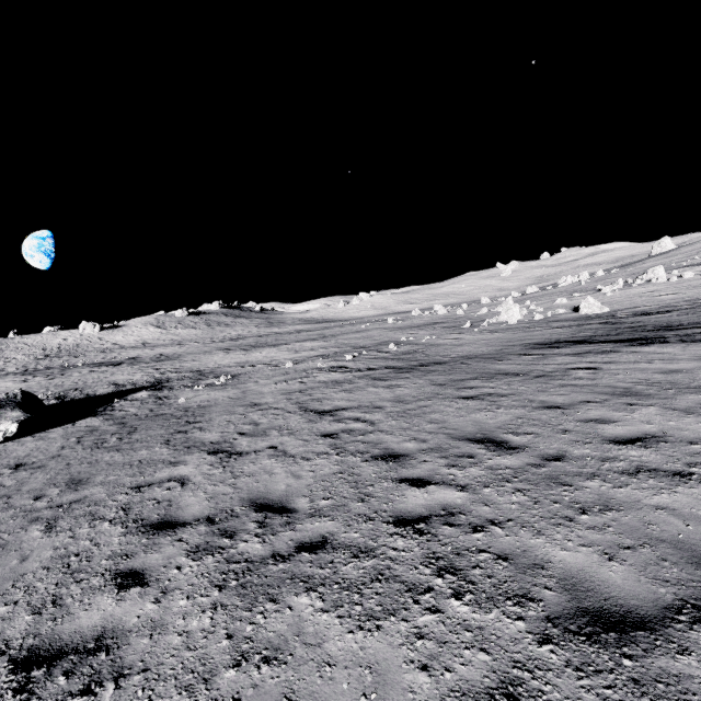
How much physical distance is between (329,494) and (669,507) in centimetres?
446

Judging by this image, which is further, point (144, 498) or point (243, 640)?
point (144, 498)

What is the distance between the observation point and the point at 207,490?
21.7ft

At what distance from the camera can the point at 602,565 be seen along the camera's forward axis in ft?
11.5

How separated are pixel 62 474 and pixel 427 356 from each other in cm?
1466

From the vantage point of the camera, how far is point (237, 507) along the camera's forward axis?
19.0 ft

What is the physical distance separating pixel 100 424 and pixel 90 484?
8.20m

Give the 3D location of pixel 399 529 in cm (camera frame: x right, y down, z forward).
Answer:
(63, 232, 454)

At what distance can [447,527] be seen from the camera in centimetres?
444

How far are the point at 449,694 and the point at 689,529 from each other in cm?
324

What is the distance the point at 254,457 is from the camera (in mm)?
7926

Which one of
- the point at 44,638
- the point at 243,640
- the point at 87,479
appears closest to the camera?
the point at 243,640

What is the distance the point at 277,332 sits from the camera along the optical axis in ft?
190

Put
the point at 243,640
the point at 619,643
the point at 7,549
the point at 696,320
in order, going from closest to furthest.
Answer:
1. the point at 619,643
2. the point at 243,640
3. the point at 7,549
4. the point at 696,320

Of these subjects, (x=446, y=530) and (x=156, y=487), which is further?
(x=156, y=487)

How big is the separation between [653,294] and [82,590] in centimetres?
3781

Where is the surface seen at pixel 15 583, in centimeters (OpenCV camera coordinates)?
(-452, 315, 474)

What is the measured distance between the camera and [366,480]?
19.7ft

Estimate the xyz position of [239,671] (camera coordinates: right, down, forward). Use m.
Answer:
(-0.95, 2.75, 2.99)

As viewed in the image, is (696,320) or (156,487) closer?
(156,487)

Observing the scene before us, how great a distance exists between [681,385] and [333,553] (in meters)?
9.09

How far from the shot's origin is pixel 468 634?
3.00 m

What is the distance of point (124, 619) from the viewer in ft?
12.4
